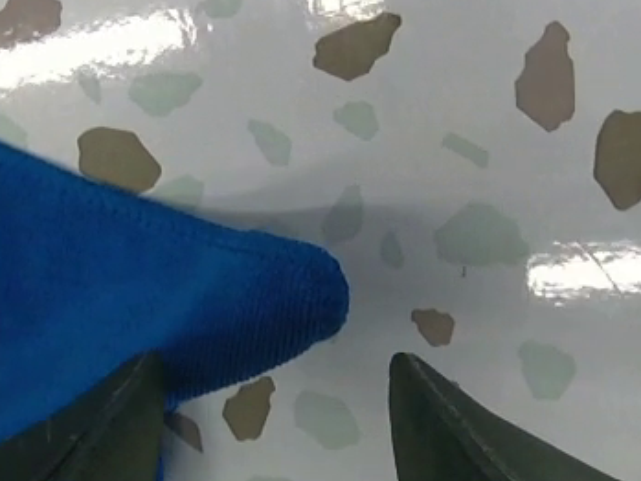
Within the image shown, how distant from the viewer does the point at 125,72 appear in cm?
16.5

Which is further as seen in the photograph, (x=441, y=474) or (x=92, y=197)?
(x=92, y=197)

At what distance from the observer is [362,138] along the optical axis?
16.1cm

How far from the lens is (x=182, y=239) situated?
0.17m

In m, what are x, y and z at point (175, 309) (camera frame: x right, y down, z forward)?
(-0.033, 0.016, 0.164)

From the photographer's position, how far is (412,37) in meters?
0.15

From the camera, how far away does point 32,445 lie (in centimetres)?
9.1

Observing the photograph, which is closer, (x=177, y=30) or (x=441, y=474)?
(x=441, y=474)

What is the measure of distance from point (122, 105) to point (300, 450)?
0.10 metres

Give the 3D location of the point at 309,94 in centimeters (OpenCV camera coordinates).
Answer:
(-0.3, -3.2, 16.0)

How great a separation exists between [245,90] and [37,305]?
0.07 meters

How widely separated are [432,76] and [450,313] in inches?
2.10

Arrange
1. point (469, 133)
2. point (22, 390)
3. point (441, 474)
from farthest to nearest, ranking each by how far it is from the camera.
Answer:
point (22, 390)
point (469, 133)
point (441, 474)

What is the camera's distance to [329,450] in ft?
0.60

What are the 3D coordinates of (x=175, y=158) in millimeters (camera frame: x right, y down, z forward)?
(-34, -19, 169)

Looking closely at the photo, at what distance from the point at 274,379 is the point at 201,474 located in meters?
0.04

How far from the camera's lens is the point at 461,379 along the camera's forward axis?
0.567 ft

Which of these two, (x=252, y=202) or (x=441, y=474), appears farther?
(x=252, y=202)

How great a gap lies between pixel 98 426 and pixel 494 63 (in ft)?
0.35

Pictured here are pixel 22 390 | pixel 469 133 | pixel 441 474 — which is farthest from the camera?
pixel 22 390

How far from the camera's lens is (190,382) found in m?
0.16

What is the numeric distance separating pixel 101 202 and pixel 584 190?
10.9 centimetres

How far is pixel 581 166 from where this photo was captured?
15.6 centimetres
